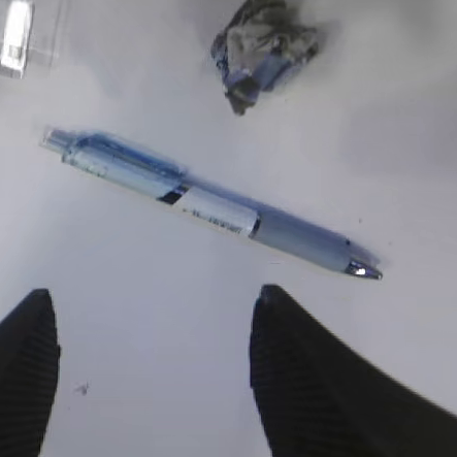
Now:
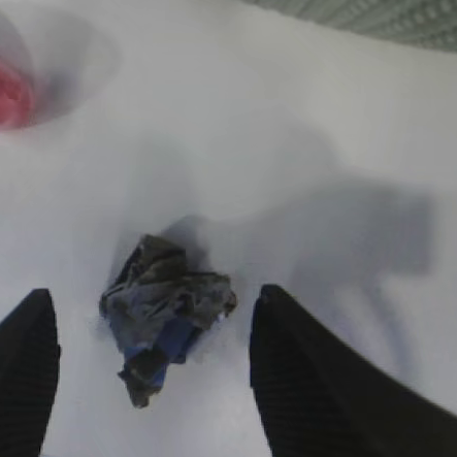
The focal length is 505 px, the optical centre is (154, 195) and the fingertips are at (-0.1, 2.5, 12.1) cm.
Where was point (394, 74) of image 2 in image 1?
out of view
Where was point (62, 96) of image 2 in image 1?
out of view
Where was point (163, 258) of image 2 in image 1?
[269, 7]
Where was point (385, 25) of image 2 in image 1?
out of view
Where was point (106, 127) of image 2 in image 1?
out of view
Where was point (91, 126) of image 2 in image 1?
out of view
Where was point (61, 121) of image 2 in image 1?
out of view
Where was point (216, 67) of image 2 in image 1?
out of view
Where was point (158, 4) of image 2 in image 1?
out of view
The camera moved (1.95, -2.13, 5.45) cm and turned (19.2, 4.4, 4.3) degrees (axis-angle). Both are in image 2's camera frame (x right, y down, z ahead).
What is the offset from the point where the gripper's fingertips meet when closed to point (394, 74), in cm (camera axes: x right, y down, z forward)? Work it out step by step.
Same point in image 1: out of view, so can't triangulate
Estimated depth ≈ 13.9 cm
Right of the camera = (x - centre x) * depth / focal length = (394 - 154) * 13.9 / 505 = 6.6 cm
Down from the camera = (y - centre y) * depth / focal length = (74 - 195) * 13.9 / 505 = -3.3 cm
Offset = (right, down, depth) - fingertips = (6.6, -3.3, 13.9) - (-0.1, 2.5, 12.1) = (6.7, -5.8, 1.8) cm
Between the fingers? no
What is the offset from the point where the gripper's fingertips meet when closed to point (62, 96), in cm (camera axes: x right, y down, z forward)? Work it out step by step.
Same point in image 1: out of view, so can't triangulate
Estimated depth ≈ 14.6 cm
Right of the camera = (x - centre x) * depth / focal length = (62 - 154) * 14.6 / 505 = -2.7 cm
Down from the camera = (y - centre y) * depth / focal length = (96 - 195) * 14.6 / 505 = -2.9 cm
Offset = (right, down, depth) - fingertips = (-2.7, -2.9, 14.6) - (-0.1, 2.5, 12.1) = (-2.6, -5.4, 2.5) cm
Between the fingers? no
